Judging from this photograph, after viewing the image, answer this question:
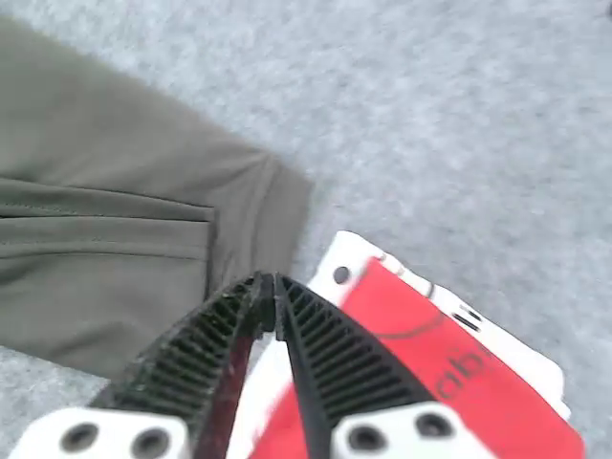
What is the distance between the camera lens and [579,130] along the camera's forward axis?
0.871 feet

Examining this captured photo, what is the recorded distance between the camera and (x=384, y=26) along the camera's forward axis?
0.760 feet

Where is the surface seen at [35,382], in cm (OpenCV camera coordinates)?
(-12.7, 7.5, 20.8)

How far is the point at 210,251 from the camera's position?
0.22 metres

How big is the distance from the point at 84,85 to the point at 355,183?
14.0cm

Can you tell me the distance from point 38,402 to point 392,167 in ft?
0.70

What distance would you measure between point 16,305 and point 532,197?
0.28 metres

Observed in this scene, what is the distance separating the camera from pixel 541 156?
10.27 inches

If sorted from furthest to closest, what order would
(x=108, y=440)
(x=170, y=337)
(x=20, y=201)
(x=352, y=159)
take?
(x=352, y=159), (x=20, y=201), (x=170, y=337), (x=108, y=440)

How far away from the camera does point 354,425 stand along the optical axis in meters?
0.07

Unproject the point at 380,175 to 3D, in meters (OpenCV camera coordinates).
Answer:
(0.044, -0.027, 0.239)

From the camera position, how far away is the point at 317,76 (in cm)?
22.6

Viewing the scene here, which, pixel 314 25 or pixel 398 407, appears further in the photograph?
pixel 314 25

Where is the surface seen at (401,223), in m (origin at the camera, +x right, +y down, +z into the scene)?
(0.056, -0.001, 0.244)

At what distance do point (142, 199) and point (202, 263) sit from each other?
4.3 centimetres

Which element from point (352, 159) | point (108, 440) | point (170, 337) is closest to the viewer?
point (108, 440)

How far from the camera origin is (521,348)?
25.0cm

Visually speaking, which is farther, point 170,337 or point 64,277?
point 64,277

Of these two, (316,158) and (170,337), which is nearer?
(170,337)

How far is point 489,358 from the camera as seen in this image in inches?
8.81

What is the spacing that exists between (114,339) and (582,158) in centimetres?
28.7

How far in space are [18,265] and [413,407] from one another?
19.5cm

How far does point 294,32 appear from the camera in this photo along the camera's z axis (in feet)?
0.73
